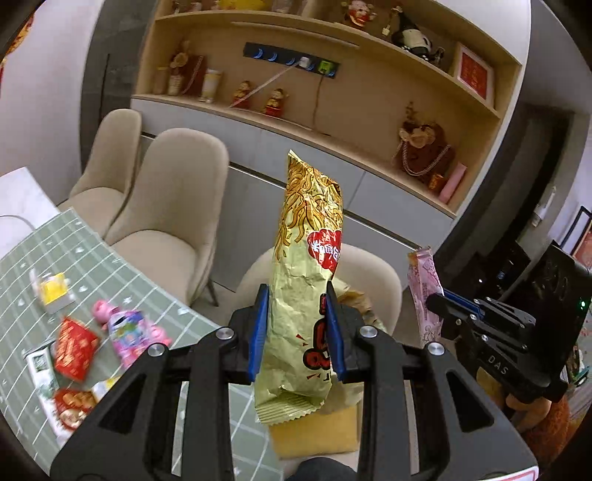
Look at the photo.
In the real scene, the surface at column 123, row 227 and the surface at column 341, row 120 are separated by 43.7 inches, point to point.
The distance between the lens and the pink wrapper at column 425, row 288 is 7.1 inches.
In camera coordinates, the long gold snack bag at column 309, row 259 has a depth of 4.2 inches.
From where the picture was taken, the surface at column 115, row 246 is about 29.6 inches away.
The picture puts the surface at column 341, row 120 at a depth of 37.6 inches.
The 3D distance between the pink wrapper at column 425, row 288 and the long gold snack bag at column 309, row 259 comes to 5.5 inches.
